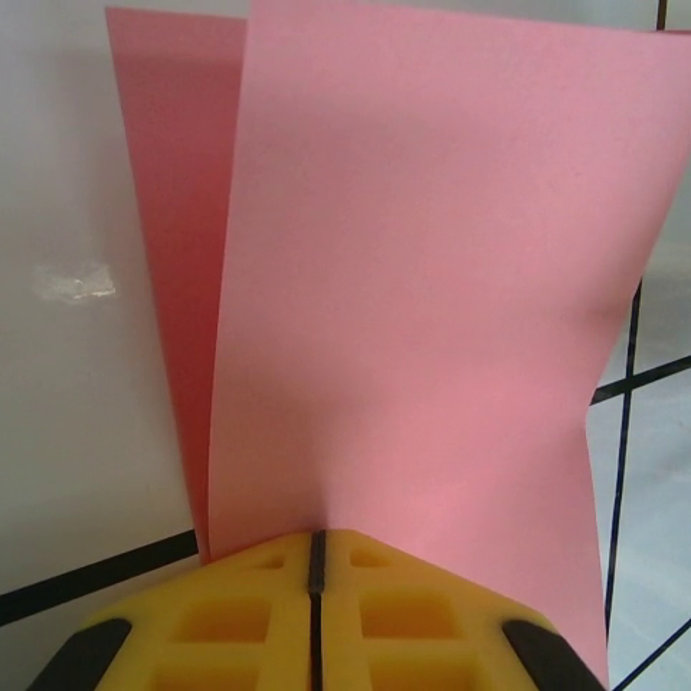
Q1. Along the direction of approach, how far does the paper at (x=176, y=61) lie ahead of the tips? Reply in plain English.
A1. In the gripper's forward direction, the gap from the tips to the paper at (x=176, y=61) measures 0.009 m.

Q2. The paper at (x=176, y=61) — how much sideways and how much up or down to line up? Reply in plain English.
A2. Aiming the tool tip at the paper at (x=176, y=61) without moving forward requires 0.017 m left and 0.073 m up.

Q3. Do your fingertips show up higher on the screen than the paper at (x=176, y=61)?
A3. No.

